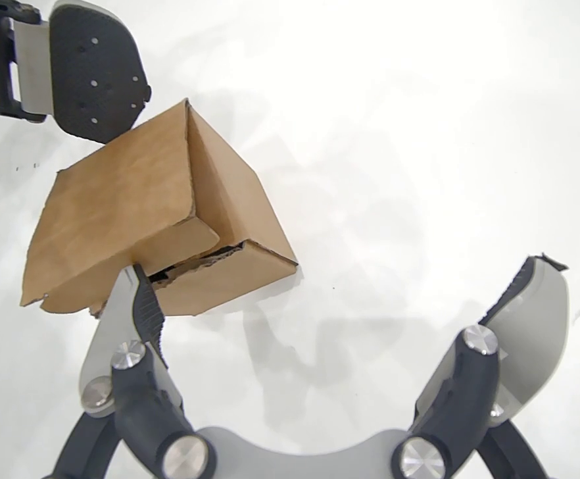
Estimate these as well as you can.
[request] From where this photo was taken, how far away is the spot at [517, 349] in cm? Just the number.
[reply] 6.6
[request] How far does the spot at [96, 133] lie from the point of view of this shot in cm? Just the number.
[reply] 15.8
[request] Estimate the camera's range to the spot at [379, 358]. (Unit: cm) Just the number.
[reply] 17.8
